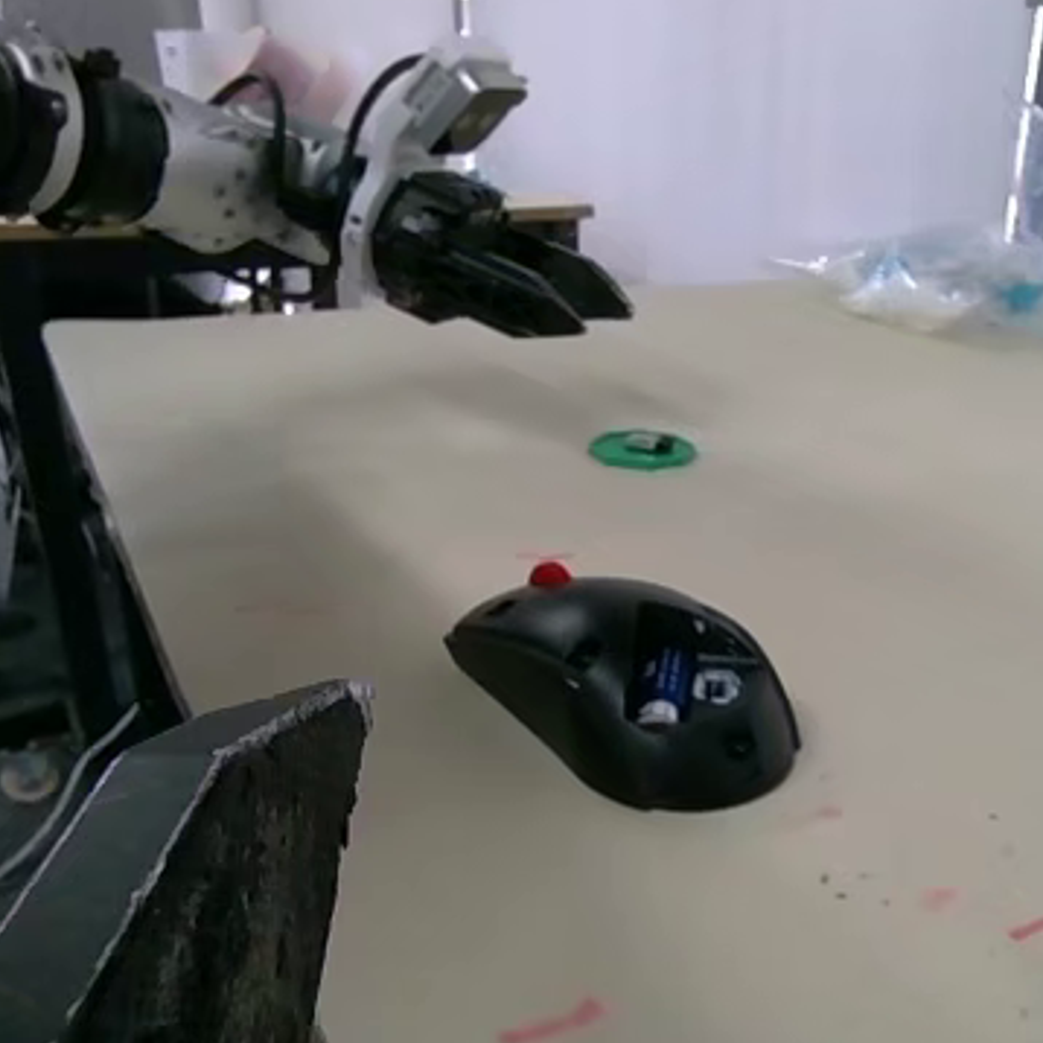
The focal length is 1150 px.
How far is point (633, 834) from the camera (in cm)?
26.4
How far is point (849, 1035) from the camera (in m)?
0.21
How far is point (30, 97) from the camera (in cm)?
38.8
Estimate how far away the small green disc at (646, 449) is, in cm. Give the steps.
True size ≈ 4.6 cm
Endpoints: (593, 444), (694, 455)
Apparent size = √((694 - 593)² + (455 - 444)²) = 102 px
Distance = focal length × true size / apparent size = 1150 × 4.6 / 102 = 51.9 cm
